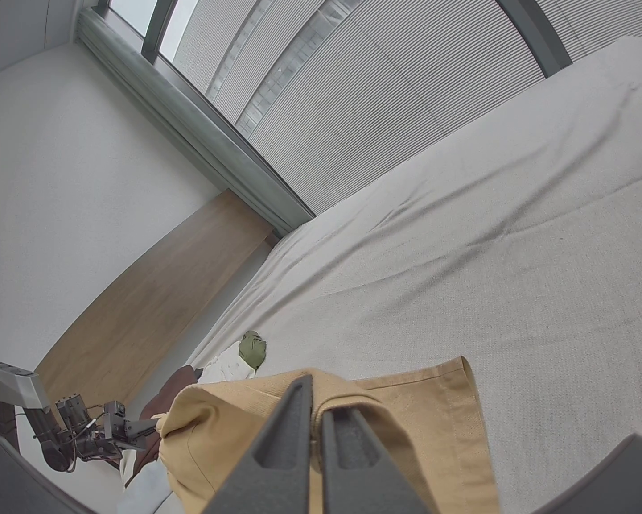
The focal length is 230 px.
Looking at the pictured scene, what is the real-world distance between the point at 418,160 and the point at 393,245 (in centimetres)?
47.4

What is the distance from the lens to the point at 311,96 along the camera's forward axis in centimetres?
93.4

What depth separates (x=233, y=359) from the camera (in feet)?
1.52

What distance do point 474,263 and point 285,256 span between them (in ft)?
2.81

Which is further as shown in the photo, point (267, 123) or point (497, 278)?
point (267, 123)

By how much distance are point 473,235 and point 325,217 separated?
801 millimetres

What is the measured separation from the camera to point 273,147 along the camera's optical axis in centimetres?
120.1

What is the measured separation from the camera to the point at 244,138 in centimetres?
123.4

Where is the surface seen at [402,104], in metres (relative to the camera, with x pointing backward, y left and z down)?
(-0.811, -0.335, -0.622)

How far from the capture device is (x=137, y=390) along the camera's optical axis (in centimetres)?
68.9

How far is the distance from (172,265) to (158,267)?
2.81 inches

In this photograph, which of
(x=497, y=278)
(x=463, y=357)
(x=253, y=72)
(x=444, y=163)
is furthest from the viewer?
(x=253, y=72)

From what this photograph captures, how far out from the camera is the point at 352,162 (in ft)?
3.50

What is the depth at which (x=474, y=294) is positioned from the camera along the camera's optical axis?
0.22 m

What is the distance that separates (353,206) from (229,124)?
0.95m

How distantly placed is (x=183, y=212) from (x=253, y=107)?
693 millimetres

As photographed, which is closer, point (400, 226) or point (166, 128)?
point (400, 226)

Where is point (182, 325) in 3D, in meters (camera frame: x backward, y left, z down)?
(-0.916, 0.624, 0.306)

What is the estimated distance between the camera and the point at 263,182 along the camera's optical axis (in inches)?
47.79

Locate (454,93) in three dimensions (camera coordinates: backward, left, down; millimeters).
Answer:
(-700, -520, -628)

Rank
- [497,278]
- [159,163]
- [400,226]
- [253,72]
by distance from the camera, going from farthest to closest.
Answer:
[159,163], [253,72], [400,226], [497,278]

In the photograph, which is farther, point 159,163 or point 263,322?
point 159,163

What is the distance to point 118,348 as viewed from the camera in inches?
27.89
